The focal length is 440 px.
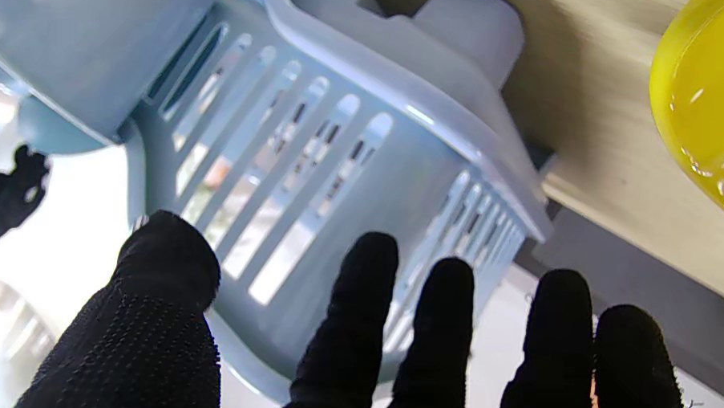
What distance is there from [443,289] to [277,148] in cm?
11.6

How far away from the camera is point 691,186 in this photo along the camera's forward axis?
242 mm

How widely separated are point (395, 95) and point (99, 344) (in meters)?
0.145

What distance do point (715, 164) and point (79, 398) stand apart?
0.134 m

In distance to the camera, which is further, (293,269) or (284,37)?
(284,37)

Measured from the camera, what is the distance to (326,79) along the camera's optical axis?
215 millimetres

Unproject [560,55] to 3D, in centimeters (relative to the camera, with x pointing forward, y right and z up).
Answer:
(21.1, 9.6, 7.1)

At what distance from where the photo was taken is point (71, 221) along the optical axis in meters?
0.957

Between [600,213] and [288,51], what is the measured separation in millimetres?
363

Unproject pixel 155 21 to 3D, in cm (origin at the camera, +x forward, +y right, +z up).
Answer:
(24.0, -10.4, 9.2)

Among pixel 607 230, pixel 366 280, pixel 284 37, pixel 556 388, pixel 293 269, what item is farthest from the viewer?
pixel 607 230

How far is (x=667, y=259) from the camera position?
427mm

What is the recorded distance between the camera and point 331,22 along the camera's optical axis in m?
0.215

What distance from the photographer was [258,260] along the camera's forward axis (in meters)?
0.200

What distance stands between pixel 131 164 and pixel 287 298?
0.120m

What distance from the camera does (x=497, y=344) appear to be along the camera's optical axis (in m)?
0.557

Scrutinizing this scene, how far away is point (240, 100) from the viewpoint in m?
0.236

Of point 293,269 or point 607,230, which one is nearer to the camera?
point 293,269

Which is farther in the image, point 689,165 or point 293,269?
point 293,269

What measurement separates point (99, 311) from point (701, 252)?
418 mm

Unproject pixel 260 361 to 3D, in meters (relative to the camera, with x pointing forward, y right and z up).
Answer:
(0.175, -0.040, -0.063)

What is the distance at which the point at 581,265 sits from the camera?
1.742 ft

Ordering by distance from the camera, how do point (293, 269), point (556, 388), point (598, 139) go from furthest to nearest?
1. point (598, 139)
2. point (293, 269)
3. point (556, 388)
